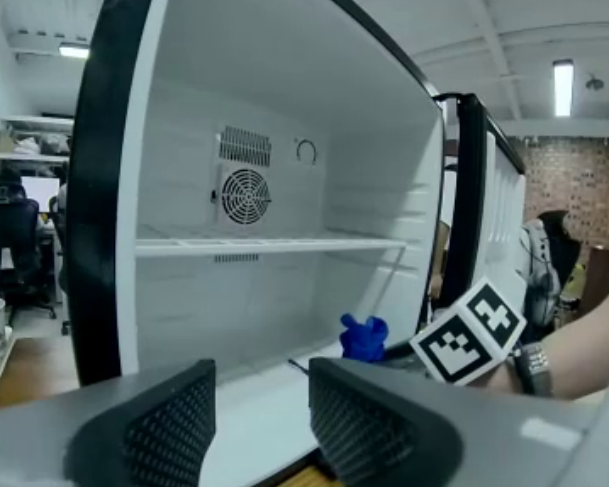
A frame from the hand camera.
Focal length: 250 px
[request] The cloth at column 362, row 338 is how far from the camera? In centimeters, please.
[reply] 33.9 centimeters
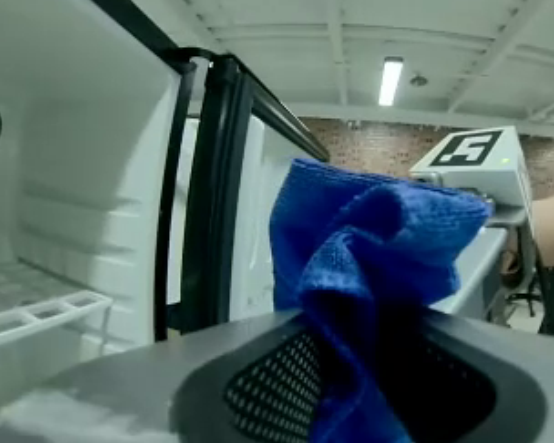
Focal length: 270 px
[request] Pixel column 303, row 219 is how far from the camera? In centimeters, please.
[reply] 11.4 centimeters
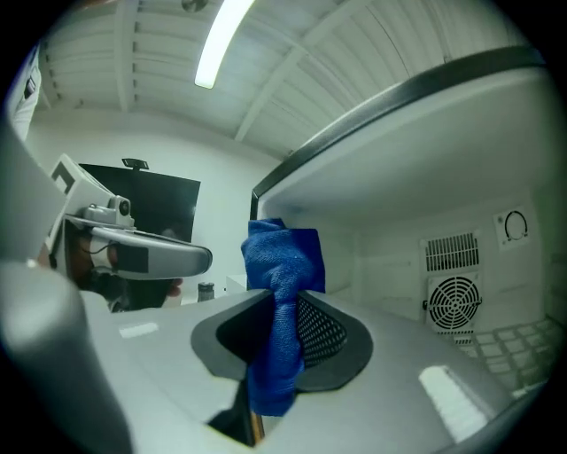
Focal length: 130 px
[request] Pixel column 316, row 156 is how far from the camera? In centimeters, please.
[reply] 8.5 centimeters
